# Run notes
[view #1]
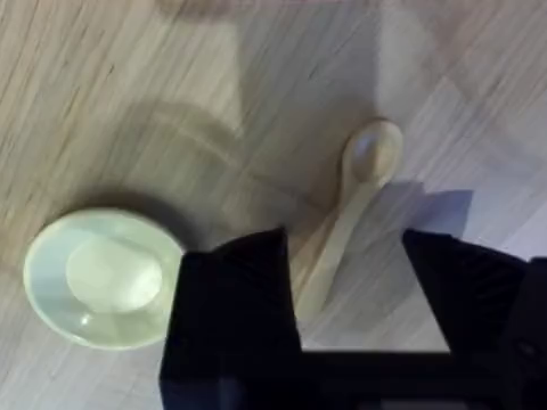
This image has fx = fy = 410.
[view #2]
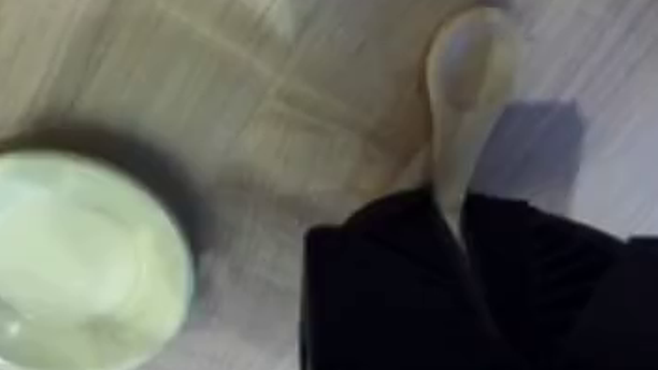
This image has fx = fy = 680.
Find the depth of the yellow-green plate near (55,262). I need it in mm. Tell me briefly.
The camera is 203 mm from the yellow-green plate near (55,262).

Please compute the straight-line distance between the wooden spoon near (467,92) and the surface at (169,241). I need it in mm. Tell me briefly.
Around 96 mm.

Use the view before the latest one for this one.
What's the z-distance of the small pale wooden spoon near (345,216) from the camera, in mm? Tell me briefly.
Maybe 203 mm.

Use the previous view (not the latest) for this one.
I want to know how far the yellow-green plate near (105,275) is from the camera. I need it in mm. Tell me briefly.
Around 199 mm.

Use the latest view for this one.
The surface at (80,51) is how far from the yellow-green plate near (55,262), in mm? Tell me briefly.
Just about 66 mm.

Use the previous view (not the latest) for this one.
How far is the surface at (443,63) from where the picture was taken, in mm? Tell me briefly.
It's roughly 184 mm from the lens.

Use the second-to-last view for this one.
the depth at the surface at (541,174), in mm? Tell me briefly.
Somewhere near 214 mm.

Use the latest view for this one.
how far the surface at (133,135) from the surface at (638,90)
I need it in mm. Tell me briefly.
147 mm

